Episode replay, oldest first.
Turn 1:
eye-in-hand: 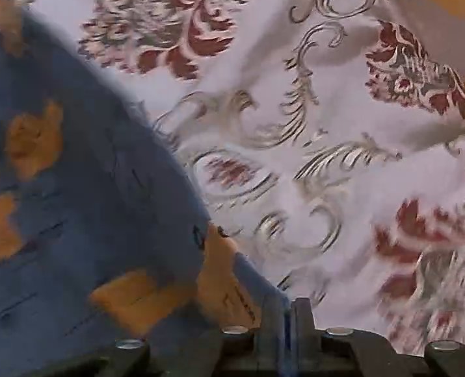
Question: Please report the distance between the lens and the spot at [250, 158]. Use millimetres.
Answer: 398 mm.

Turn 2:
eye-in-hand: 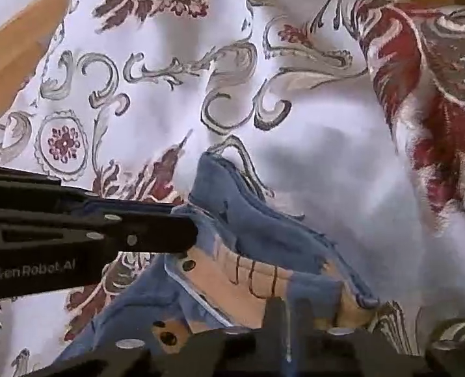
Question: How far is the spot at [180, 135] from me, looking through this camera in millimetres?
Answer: 366 mm.

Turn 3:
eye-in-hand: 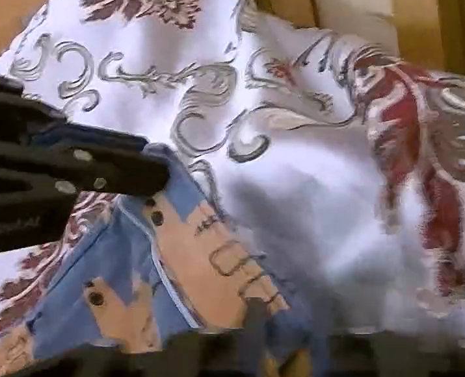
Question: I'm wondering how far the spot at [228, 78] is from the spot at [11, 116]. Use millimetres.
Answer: 207 mm.

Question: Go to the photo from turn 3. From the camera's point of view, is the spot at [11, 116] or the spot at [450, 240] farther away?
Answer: The spot at [11, 116].

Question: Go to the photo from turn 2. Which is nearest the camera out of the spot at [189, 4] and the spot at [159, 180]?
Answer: The spot at [159, 180].

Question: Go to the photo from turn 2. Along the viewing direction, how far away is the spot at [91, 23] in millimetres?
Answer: 490 mm.

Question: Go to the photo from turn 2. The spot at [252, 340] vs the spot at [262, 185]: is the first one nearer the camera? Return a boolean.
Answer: True

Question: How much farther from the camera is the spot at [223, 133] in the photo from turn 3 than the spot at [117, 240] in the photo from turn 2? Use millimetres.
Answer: 77 mm.

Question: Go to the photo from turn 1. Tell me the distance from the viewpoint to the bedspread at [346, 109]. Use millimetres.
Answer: 444 mm.

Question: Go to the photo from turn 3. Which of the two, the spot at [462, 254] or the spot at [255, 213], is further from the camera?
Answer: The spot at [255, 213].

